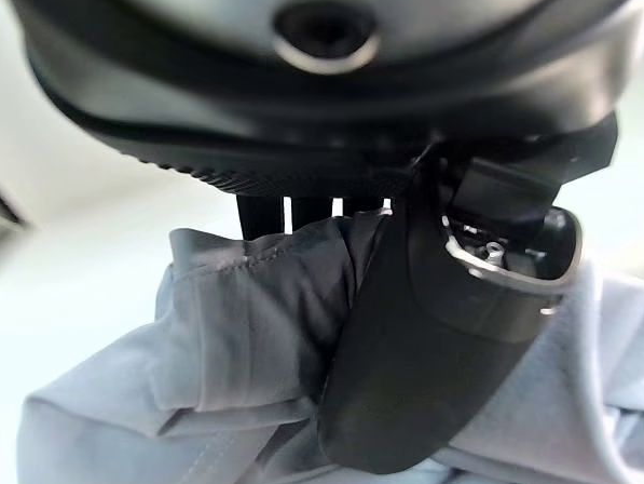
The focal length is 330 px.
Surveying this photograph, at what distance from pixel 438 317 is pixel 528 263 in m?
0.023

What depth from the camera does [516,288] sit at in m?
0.067

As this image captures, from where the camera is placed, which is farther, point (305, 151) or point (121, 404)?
point (121, 404)

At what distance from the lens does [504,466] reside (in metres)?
0.089

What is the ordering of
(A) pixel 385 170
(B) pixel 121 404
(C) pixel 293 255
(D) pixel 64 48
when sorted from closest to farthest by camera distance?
(D) pixel 64 48
(A) pixel 385 170
(C) pixel 293 255
(B) pixel 121 404

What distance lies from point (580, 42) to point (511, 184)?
26mm

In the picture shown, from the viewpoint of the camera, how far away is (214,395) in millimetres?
91

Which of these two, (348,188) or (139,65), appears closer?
(139,65)

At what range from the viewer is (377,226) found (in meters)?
0.094

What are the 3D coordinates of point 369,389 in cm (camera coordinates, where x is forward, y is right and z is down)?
(8.4, 1.3, 3.9)

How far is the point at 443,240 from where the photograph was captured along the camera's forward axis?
0.067 m

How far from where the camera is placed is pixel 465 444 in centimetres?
9.0

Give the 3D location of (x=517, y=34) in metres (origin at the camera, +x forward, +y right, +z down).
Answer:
(0.045, 0.027, -0.028)

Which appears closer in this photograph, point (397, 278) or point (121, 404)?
point (397, 278)

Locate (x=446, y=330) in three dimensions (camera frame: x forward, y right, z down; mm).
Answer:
(74, 29, 21)

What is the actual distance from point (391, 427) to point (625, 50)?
0.092 m

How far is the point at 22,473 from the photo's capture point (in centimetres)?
12.0

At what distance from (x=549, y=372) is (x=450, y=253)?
5.8 centimetres

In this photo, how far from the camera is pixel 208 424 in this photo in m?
0.104

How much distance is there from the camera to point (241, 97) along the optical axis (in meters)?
0.054

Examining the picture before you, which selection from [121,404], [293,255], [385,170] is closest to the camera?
[385,170]

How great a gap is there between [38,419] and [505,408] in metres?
0.161

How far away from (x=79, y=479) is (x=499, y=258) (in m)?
0.162
